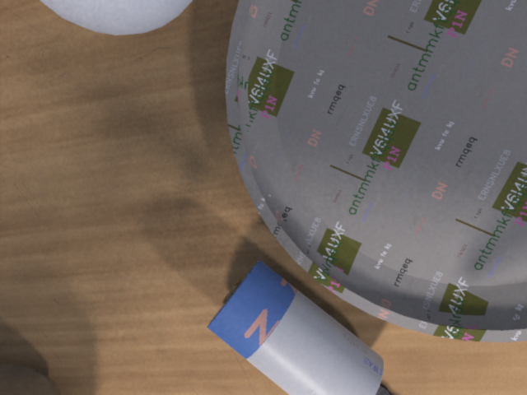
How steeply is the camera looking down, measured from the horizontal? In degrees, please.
74°.
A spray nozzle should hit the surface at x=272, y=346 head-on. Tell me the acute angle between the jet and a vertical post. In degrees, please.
7°.
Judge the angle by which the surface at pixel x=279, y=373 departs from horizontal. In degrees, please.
19°.
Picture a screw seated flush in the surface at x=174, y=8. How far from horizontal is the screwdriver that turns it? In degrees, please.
7°.
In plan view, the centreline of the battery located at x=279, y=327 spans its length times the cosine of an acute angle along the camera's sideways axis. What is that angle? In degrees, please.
36°.
